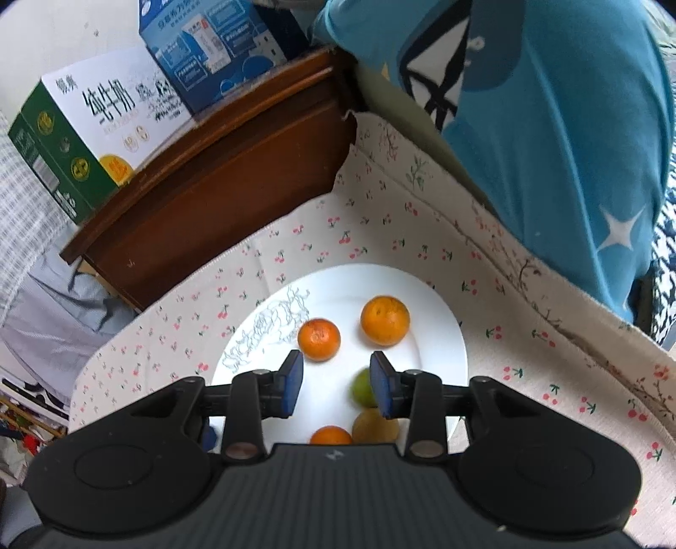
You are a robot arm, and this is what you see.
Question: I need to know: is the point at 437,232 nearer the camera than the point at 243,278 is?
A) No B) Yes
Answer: B)

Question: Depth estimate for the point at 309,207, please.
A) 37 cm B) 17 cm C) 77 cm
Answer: A)

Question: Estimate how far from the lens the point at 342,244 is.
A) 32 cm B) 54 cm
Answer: A)

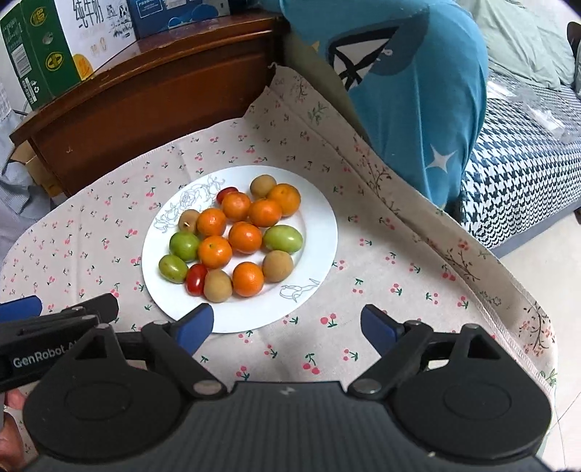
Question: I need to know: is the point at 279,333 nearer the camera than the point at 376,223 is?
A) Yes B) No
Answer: A)

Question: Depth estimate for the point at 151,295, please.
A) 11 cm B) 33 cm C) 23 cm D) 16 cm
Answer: C)

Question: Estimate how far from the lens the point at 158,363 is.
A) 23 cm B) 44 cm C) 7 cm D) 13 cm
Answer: C)

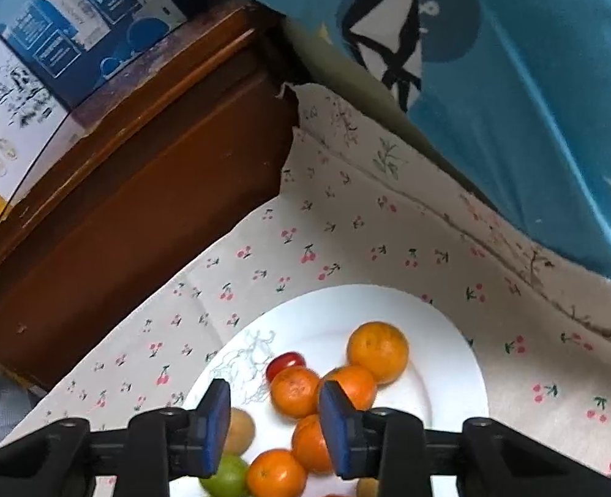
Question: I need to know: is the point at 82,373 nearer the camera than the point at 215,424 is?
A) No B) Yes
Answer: A)

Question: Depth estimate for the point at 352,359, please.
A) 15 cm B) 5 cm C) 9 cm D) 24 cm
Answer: D)

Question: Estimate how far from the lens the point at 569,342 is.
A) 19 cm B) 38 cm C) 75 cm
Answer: A)

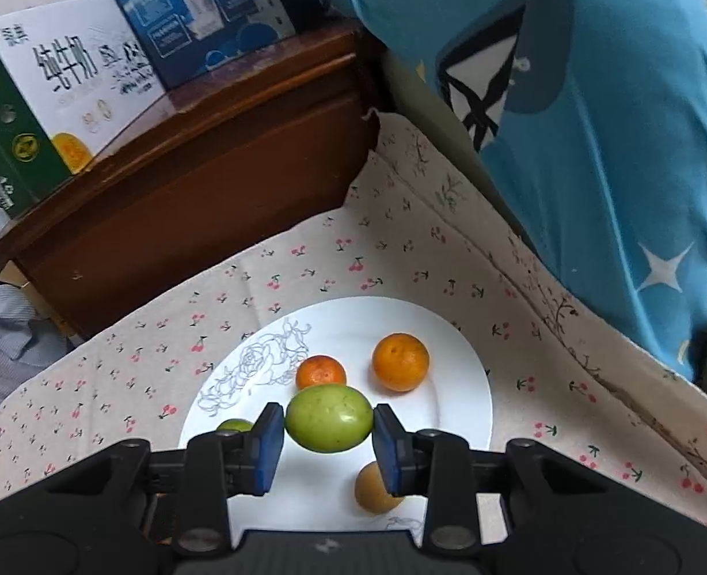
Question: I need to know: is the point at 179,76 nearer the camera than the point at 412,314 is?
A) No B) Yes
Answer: A)

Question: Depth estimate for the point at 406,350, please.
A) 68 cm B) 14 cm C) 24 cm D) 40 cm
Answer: C)

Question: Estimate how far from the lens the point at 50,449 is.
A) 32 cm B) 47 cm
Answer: A)

